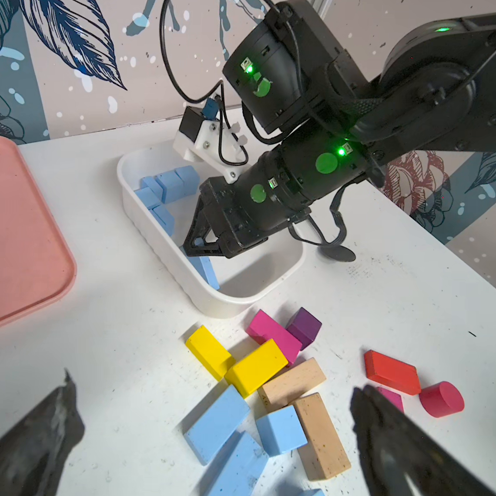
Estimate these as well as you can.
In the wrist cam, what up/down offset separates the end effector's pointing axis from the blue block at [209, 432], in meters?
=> down by 0.177 meters
